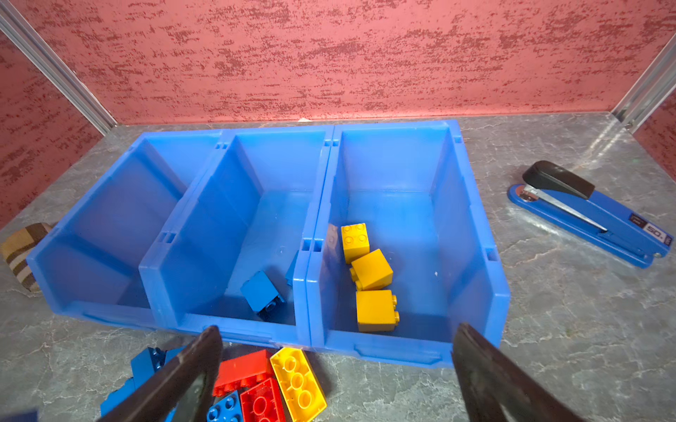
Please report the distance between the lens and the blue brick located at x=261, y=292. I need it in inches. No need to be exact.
approx. 11 in

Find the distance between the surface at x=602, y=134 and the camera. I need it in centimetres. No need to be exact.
approx. 40 cm

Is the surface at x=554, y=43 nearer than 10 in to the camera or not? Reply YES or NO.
NO

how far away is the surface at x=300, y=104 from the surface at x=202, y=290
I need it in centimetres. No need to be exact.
approx. 42 cm

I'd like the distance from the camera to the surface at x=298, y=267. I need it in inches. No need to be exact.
approx. 8 in

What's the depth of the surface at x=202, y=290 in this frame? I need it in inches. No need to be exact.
approx. 11 in

